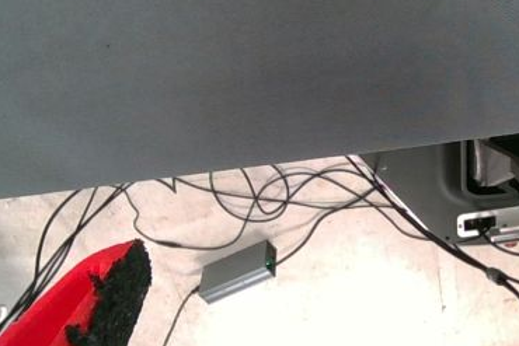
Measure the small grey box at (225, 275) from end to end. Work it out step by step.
Actual size ≈ 21.9 cm
Edge pixels: (199, 287), (275, 255)
Apparent size = √((275 − 199)² + (287 − 255)²) = 82 px
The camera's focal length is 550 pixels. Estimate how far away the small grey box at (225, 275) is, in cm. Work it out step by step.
Depth = focal length × actual size / apparent size = 550 × 21.9 / 82 = 146.9 cm
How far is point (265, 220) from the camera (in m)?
1.388
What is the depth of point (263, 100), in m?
0.211
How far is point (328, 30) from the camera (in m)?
0.198
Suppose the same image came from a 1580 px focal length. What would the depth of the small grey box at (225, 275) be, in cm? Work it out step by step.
Depth = focal length × actual size / apparent size = 1580 × 21.9 / 82 = 422.0 cm
